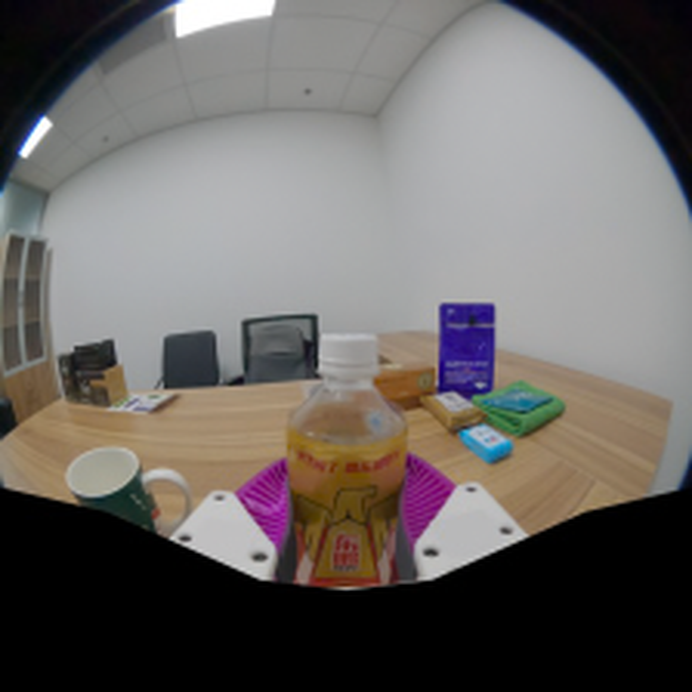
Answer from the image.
What depth does the camera see the spot at pixel [319, 251] at?
Answer: about 165 centimeters
How far from the camera would you say the plastic bottle at [347, 464] is?
Answer: about 9 centimeters
the depth at the spot at pixel [177, 189]?
Answer: about 132 centimeters
How far off is the spot at pixel [282, 532] from whoever took this picture?
Answer: about 7 centimeters
Tell me the distance from the viewpoint to the spot at pixel [165, 264].
Answer: about 139 centimeters
Distance between the spot at pixel [384, 295] and the plastic bottle at [347, 464] please
Answer: about 177 centimeters
